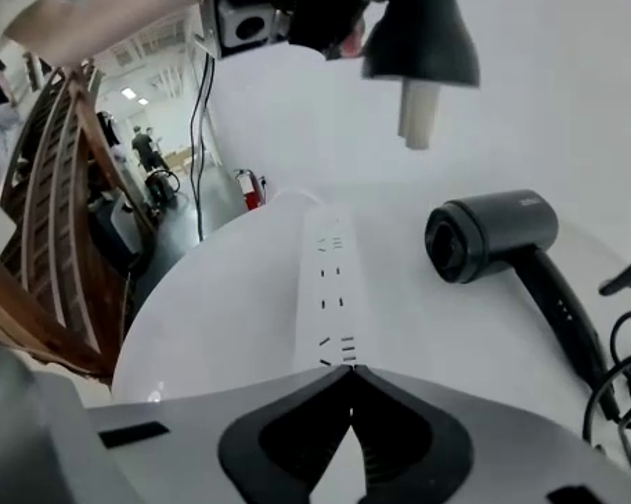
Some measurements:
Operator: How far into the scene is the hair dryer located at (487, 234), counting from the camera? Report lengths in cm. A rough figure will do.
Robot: 12
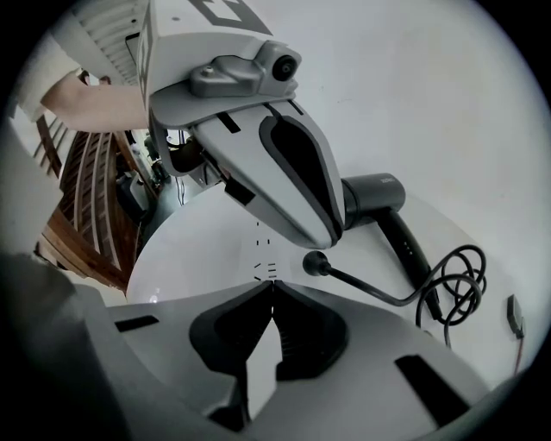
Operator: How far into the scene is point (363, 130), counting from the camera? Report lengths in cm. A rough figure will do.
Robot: 25
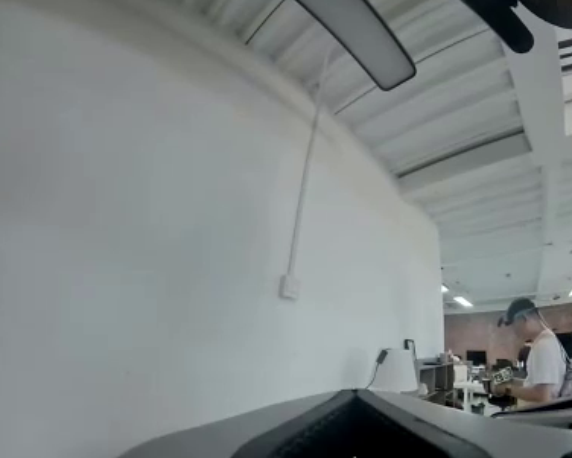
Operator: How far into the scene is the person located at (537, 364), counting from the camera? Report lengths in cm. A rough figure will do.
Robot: 65
